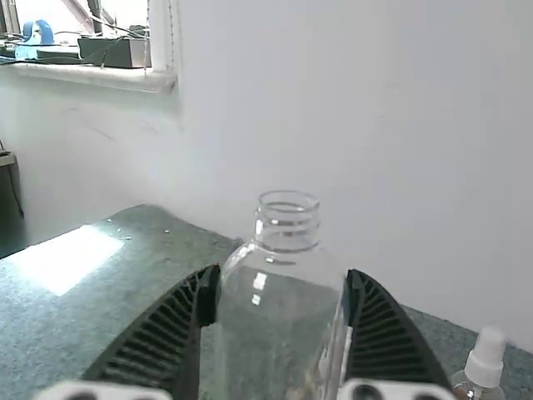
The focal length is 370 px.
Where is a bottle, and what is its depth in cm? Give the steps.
Position in the image: (281, 320)
Edge pixels: (219, 294), (346, 297)
Size in the image = sqrt((346 - 219)^2 + (297 - 294)^2) = 127 px
Physical size ≈ 4.2 cm
Depth = focal length * physical size / size in the image = 370 * 4.2 / 127 = 12.2 cm
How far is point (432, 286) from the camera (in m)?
0.56
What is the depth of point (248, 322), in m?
0.12
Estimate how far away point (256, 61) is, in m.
0.58
